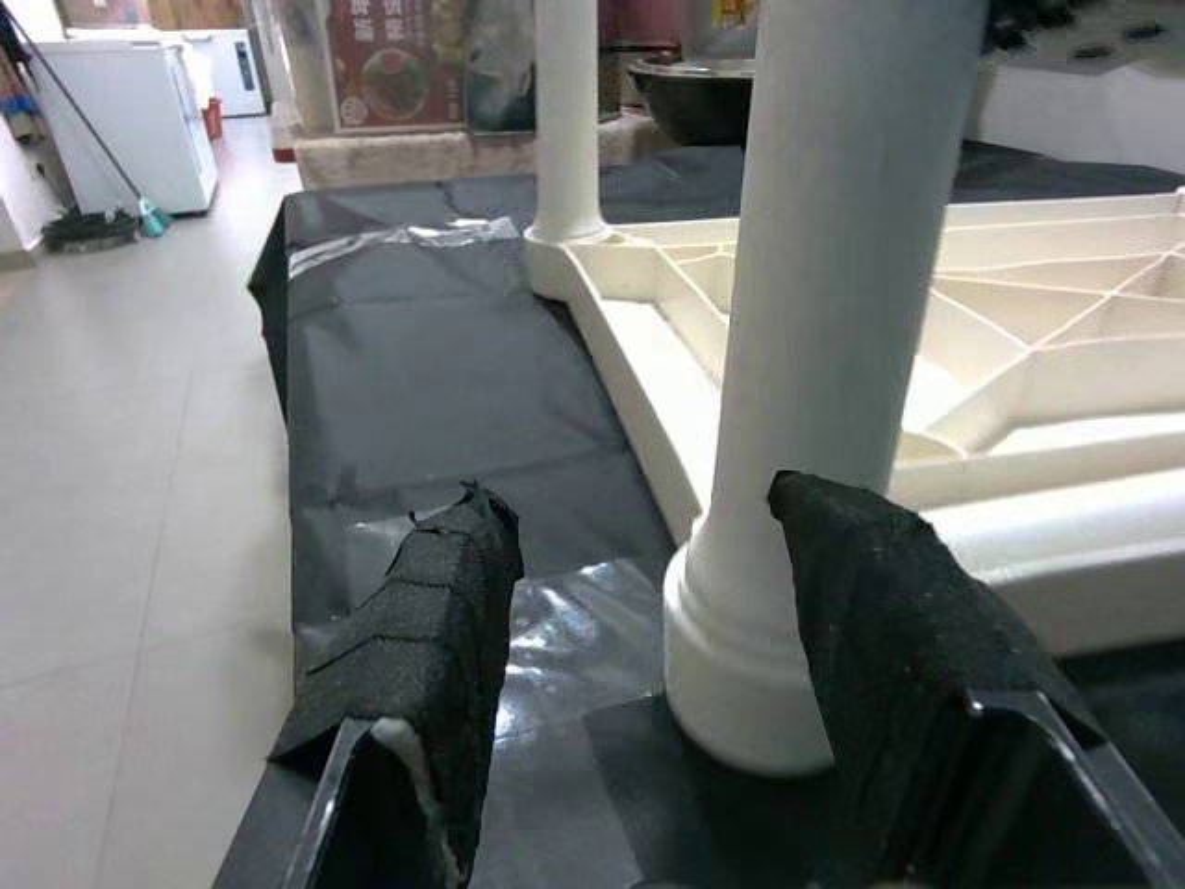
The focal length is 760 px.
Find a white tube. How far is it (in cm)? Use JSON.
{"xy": [861, 91], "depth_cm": 11.5}
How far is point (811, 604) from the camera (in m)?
0.09
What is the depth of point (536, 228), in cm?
45.0
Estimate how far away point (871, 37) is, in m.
0.11
